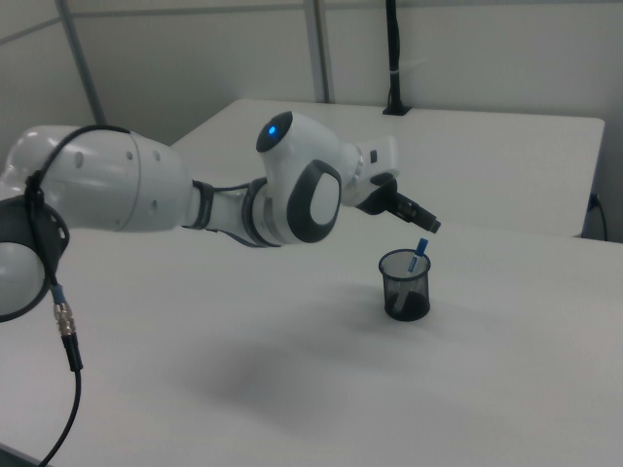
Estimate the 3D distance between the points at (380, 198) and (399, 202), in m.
0.040
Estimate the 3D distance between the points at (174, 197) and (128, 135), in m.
0.085
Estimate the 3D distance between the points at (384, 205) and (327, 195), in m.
0.151
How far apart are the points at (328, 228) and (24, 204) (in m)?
0.388
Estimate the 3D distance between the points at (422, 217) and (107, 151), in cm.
50.3
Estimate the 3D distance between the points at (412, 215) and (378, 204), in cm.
5.5
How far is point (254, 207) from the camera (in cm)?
82.2
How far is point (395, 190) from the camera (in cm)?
91.6
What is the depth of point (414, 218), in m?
0.910
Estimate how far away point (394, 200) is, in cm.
91.7
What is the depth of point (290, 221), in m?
0.775
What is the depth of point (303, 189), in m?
0.776
